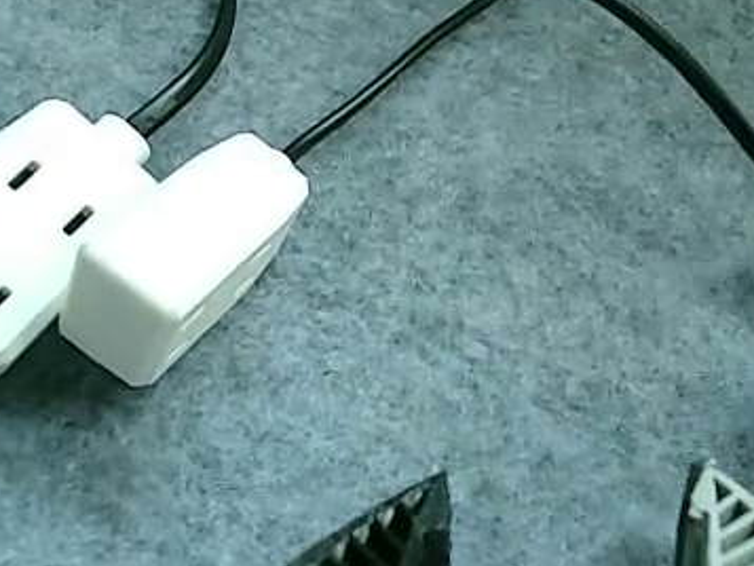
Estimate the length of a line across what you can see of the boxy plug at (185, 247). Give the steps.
Physical span: about 5.2 cm
Edges: (83, 350), (279, 154)
Span in pixels = sqrt((279 - 83)^2 + (350 - 154)^2) = 277 px
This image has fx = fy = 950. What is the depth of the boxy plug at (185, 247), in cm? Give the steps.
Depth = focal length * physical span / span in pixels = 950 * 5.2 / 277 = 17.8 cm
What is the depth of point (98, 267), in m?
0.16
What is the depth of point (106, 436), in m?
0.18
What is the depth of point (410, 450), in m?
0.20
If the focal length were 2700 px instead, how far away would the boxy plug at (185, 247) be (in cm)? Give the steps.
Depth = focal length * physical span / span in pixels = 2700 * 5.2 / 277 = 50.7 cm
